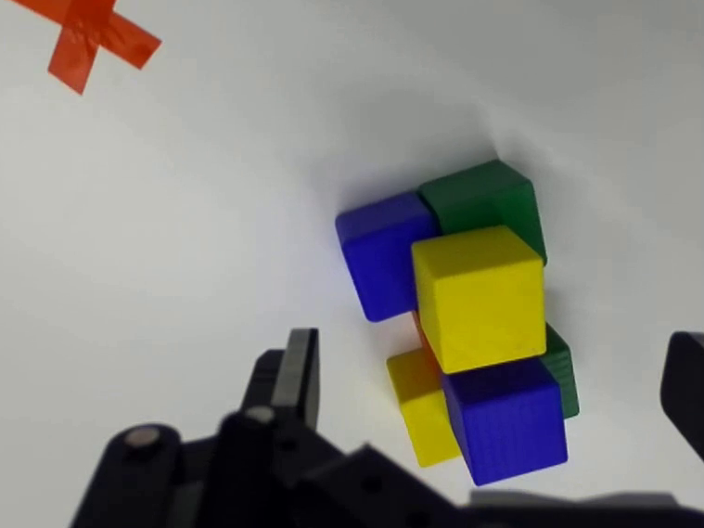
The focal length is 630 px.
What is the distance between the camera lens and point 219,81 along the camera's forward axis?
32.8 cm

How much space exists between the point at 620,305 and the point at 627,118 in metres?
0.119

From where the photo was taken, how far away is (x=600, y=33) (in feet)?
1.115

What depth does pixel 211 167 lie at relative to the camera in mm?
343

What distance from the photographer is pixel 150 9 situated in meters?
0.313

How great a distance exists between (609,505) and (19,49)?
0.330 meters

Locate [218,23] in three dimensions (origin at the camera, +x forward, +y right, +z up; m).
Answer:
(0.318, -0.066, 0.119)

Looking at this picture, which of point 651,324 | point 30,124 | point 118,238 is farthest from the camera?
point 651,324

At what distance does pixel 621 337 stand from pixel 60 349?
34.9 centimetres

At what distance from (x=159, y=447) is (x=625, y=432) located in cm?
41.5

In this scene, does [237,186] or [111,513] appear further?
[237,186]

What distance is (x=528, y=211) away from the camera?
317mm

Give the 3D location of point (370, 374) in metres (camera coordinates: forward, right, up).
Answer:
(0.401, 0.012, -0.070)

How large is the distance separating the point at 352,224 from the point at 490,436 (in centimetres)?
12.6

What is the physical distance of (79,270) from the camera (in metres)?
0.356

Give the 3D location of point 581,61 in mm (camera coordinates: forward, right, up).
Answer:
(344, 125, 110)

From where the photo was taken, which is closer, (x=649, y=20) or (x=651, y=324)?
(x=649, y=20)

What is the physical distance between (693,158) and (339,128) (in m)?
0.211

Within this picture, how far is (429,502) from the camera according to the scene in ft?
0.283

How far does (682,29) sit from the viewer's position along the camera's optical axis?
1.128ft

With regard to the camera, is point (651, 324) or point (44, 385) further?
point (651, 324)

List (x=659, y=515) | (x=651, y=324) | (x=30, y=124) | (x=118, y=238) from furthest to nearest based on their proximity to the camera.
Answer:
(x=651, y=324)
(x=118, y=238)
(x=30, y=124)
(x=659, y=515)

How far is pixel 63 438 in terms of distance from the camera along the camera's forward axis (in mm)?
395
